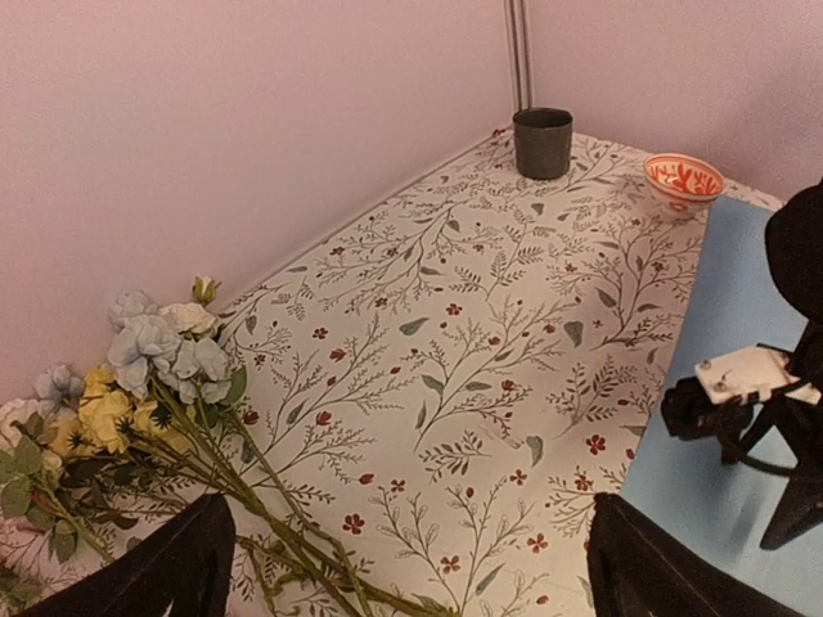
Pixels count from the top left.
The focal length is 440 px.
Ignoring sideways offset, the pale blue flower at (130, 305) is ahead of the fingertips along the gripper's pointing direction by 31 cm.
The along-axis distance from the fingertips to the yellow flower at (100, 414) works out to 20 cm.
Seen from the wrist camera, the pale blue flower at (130, 305) is offset from the fingertips by 30 cm to the left.
In this image, the yellow flower at (100, 414) sits on the gripper's left.
